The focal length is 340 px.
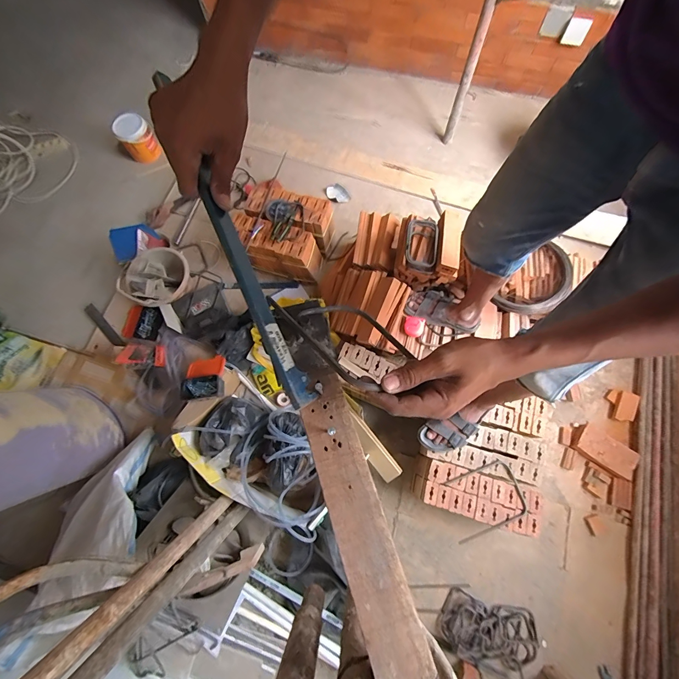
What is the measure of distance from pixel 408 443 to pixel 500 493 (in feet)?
1.11

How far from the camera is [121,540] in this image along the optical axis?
35.81 inches

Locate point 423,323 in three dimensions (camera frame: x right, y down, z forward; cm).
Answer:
(28.9, -5.6, 116.3)

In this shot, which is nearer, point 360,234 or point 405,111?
point 360,234

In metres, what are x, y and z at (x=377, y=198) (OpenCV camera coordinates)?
(0.179, -0.662, 1.581)

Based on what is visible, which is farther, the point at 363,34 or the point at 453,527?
the point at 363,34

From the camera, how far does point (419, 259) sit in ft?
3.67

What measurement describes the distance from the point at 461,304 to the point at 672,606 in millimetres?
1158

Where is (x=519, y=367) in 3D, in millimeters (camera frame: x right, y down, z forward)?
(166, 26, 312)

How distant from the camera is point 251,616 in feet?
3.65

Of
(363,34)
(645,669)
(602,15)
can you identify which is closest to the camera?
(645,669)

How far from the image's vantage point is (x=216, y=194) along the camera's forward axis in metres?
0.35

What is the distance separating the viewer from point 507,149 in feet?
5.45

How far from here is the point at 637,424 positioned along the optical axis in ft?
4.07

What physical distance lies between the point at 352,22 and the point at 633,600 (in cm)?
264.1

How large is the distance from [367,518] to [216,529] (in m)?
0.76

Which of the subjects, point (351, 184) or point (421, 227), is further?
point (351, 184)

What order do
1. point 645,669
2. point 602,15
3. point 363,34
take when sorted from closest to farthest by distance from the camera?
point 645,669
point 602,15
point 363,34

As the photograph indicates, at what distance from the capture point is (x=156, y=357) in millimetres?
1345

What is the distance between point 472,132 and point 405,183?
1.568 feet

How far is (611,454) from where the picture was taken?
1206 mm

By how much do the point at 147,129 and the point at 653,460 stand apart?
2574mm

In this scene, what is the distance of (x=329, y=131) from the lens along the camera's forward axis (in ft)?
5.81
